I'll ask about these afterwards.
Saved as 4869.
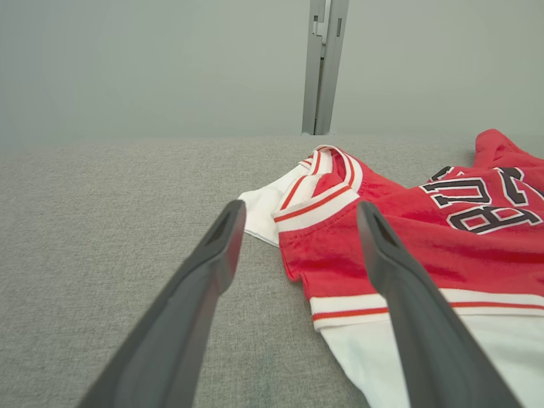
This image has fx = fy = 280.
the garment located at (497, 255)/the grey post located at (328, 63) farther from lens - the grey post
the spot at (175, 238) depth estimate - 8.8in
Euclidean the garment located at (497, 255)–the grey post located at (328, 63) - 22.0in
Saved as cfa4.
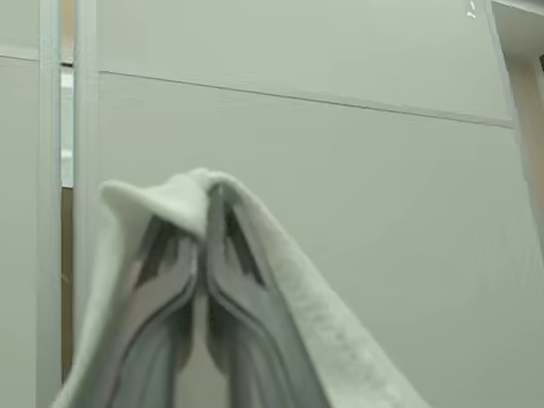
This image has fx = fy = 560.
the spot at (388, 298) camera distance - 34.5in
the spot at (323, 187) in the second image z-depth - 33.8in
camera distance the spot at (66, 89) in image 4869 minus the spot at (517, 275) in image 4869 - 17.0in
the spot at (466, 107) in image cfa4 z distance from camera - 42.0in
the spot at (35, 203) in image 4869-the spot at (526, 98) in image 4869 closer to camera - the spot at (35, 203) in image 4869
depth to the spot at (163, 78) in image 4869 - 23.9in
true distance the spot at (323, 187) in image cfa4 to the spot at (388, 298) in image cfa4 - 7.5in
